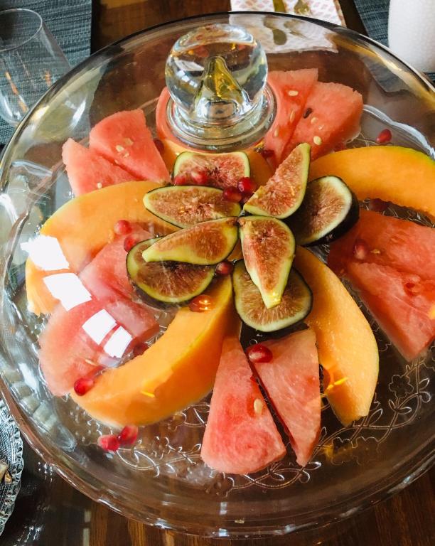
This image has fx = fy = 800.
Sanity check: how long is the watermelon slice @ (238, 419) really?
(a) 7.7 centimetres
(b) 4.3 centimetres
a
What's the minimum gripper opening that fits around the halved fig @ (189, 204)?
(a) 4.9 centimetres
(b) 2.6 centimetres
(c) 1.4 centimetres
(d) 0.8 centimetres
b
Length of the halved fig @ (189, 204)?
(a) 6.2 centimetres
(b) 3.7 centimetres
a
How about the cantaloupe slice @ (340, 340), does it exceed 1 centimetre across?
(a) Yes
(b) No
a
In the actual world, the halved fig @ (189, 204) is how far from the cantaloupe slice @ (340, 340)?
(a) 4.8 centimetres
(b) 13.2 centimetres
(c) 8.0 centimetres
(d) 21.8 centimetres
b
